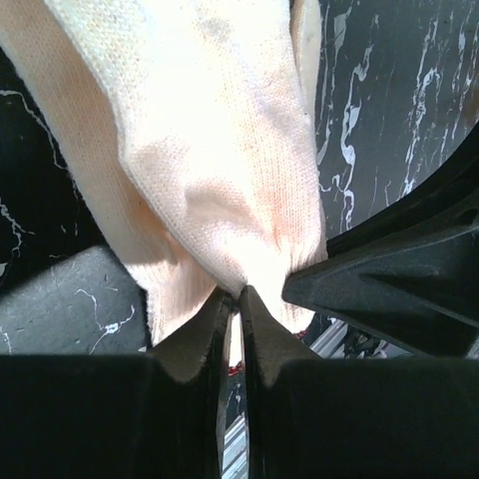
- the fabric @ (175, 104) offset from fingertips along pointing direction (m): 0.031
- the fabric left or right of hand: left
